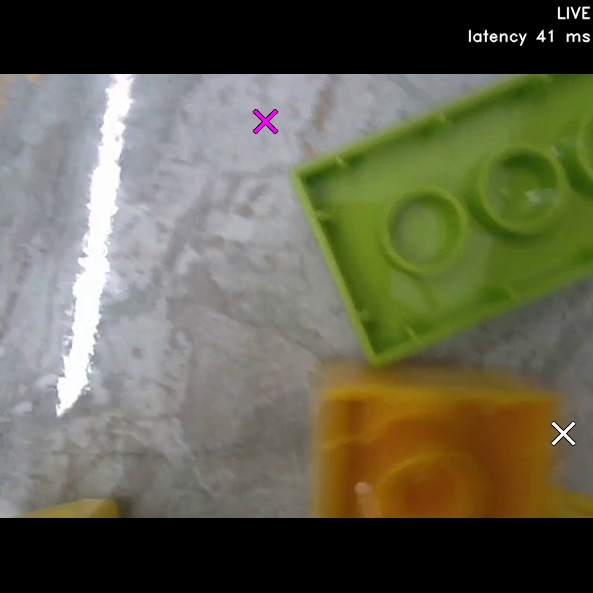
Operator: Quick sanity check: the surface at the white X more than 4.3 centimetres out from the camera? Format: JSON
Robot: {"answer": true}
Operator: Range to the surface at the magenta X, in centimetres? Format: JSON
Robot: {"answer_cm": 9}
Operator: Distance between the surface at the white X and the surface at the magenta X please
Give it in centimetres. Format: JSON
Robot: {"answer_cm": 8}
